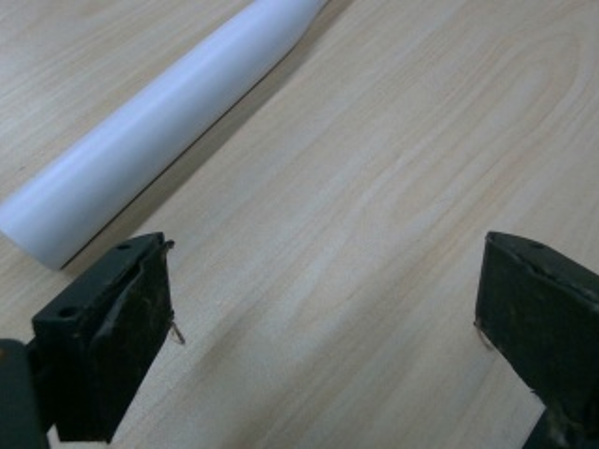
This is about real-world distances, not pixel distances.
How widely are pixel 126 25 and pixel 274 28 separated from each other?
83mm

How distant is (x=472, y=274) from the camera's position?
0.430 ft

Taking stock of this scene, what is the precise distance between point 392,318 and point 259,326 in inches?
1.60

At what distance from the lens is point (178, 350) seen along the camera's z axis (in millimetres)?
121

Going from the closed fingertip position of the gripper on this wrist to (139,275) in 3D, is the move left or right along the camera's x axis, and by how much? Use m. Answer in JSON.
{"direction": "left", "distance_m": 0.039}

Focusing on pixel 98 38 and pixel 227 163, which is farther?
pixel 98 38

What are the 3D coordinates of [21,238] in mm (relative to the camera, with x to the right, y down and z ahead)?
(-82, 4, 118)

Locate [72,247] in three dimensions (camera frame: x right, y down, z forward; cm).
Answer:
(-7.3, 0.7, 12.8)

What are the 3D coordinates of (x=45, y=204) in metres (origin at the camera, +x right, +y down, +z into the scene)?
(-0.077, -0.006, 0.121)

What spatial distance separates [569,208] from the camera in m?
0.142

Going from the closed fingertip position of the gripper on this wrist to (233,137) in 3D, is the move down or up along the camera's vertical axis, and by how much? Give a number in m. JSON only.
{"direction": "up", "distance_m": 0.042}

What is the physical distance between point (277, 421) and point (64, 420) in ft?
0.201

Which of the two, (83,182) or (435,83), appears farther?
(435,83)

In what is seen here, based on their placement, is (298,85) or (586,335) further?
(298,85)

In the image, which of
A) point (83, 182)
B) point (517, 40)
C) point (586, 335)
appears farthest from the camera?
point (517, 40)

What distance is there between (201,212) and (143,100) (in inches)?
1.71

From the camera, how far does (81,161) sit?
127 mm

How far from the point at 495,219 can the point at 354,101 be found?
0.071 meters

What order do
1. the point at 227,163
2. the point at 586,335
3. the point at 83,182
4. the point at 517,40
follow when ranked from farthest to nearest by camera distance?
the point at 517,40 > the point at 227,163 > the point at 83,182 > the point at 586,335

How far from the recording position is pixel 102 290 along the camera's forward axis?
2.70 inches

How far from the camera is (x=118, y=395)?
71mm

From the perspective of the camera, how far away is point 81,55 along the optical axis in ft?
0.603

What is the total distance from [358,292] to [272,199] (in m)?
0.045

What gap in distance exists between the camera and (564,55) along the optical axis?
17.8 cm

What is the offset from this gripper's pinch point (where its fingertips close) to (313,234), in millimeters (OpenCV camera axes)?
(-3, -4, 25)

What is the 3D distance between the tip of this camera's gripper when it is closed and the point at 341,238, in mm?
25

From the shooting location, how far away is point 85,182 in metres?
0.125
